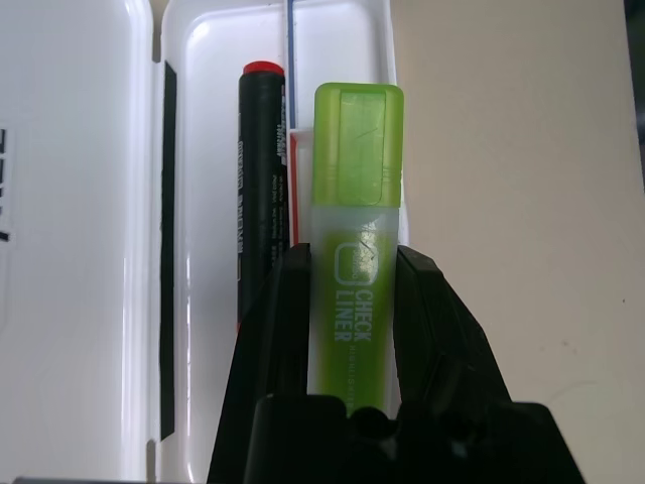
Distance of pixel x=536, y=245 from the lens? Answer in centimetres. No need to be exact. Roughly 14 cm.
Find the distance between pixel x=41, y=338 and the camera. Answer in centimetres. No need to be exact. Roughly 11 cm.
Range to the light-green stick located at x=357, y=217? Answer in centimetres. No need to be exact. Roughly 11 cm.
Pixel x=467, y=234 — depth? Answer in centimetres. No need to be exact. Roughly 14 cm.
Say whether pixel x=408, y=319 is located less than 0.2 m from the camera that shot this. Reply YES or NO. YES.
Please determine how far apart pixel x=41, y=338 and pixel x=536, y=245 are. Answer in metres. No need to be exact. Roughly 0.16 m.
